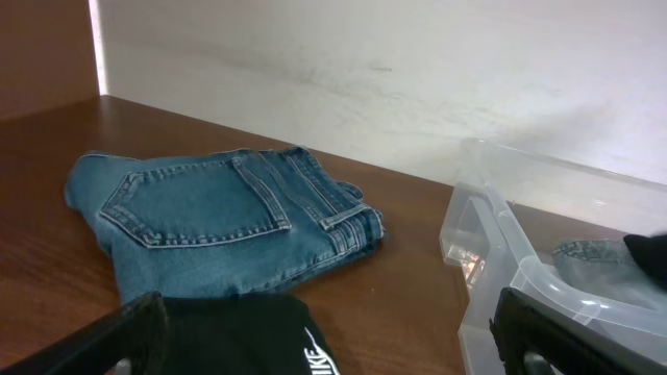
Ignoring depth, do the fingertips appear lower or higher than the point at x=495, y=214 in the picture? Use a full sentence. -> In the picture, the fingertips appear lower than the point at x=495, y=214.
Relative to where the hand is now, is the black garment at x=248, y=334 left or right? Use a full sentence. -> Relative to the end effector, the black garment at x=248, y=334 falls on the left.
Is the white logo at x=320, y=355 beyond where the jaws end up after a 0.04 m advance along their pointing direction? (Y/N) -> Y
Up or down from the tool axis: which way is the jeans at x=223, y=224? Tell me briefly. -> Shift down.
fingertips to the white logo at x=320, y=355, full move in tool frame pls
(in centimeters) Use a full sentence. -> The gripper should go 1.0 cm to the left, 14.1 cm down and 9.3 cm forward.
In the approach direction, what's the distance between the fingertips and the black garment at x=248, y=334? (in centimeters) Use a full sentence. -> Measured along the approach axis, the fingertips are short of the black garment at x=248, y=334 by 10.2 cm.
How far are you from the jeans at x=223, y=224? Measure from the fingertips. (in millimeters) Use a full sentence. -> From the fingertips, the distance to the jeans at x=223, y=224 comes to 239 mm.
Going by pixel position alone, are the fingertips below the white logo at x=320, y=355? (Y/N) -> N.
